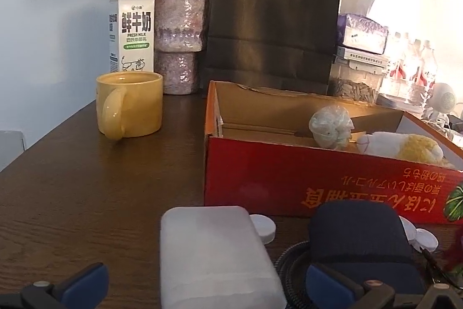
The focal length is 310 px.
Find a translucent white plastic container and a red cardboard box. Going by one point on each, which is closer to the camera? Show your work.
Translucent white plastic container: pixel (222, 291), depth ≈ 15.0 cm
Red cardboard box: pixel (266, 165), depth ≈ 24.6 cm
Compare the depths: 15.0 < 24.6
Closer to the camera: translucent white plastic container
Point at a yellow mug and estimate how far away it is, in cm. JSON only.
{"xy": [130, 99], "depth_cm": 38.1}
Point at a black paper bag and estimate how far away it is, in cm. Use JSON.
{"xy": [273, 5], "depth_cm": 52.5}
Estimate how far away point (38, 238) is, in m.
0.23
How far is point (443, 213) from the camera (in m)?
0.27
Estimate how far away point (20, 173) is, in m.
0.31
